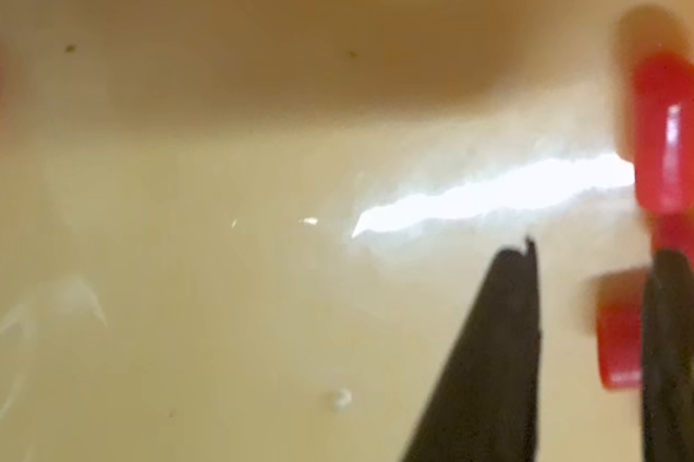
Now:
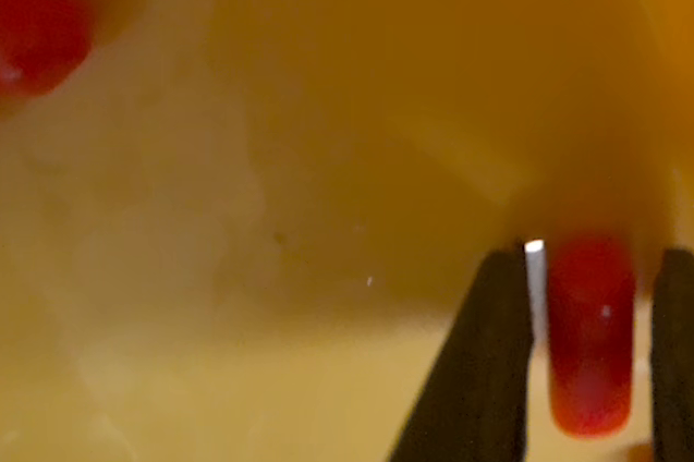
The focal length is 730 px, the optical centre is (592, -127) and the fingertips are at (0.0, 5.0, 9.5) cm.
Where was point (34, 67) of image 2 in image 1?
out of view
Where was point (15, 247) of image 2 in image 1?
[116, 31]
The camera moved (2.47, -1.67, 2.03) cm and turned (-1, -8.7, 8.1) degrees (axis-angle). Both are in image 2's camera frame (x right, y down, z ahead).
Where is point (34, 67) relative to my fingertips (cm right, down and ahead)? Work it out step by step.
In image 1: out of view, so can't triangulate
Depth ≈ 7.9 cm
Right of the camera = (x - centre x) × depth / focal length = (34 - 592) × 7.9 / 730 = -6.0 cm
Down from the camera = (y - centre y) × depth / focal length = (67 - (-127)) × 7.9 / 730 = 2.1 cm
Offset = (right, down, depth) - fingertips = (-6.0, 2.1, 7.9) - (0.0, 5.0, 9.5) = (-6.0, -2.9, -1.6) cm
Is that point where the fingertips would close? no
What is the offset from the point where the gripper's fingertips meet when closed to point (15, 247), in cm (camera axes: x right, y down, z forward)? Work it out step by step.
In image 1: (116, 31)
Lens distortion: small
Without the rotation = (116, 31) rotated by (1, 8.7, -8.1) degrees = (285, 59)
Disparity in x = 285 - 15 = 270 px
Pixels from centre = 285 - 592 = -307 px
Depth = (focal length × move right - pixels from centre × move ahead) / disparity = (730 × 2.47 - (-307) × 2.03) / 270 = (1803.1 - (-623.21)) / 270 = 2426.31 / 270 = 9.0 cm
Right of the camera ≈ -7.1 cm
Down from the camera ≈ 4.3 cm
Offset = (right, down, depth) - fingertips = (-7.1, 4.3, 9.0) - (0.0, 5.0, 9.5) = (-7.1, -0.7, -0.5) cm
Is that point where the fingertips would close? no
